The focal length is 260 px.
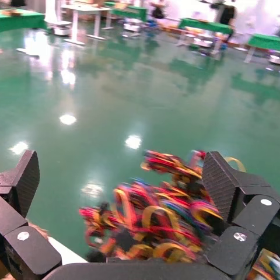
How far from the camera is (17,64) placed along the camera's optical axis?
10.951 ft

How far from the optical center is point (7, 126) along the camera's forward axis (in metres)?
2.096

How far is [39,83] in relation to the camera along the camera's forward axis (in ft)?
9.582

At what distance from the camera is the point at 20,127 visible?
83.05 inches

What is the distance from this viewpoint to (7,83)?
2802mm

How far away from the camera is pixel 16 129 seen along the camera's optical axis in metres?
2.077

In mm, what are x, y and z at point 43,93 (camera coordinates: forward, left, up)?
(2721, 1084, 525)

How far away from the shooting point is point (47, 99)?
261.8 cm

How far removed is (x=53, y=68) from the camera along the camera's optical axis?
3391mm

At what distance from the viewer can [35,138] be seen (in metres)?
2.019
